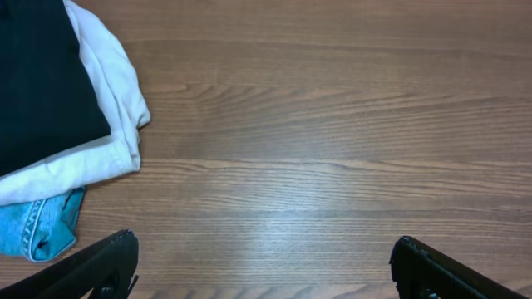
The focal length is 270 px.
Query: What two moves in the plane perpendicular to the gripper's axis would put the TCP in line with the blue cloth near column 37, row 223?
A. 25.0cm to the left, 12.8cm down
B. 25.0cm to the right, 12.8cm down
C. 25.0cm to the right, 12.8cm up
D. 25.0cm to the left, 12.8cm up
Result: A.
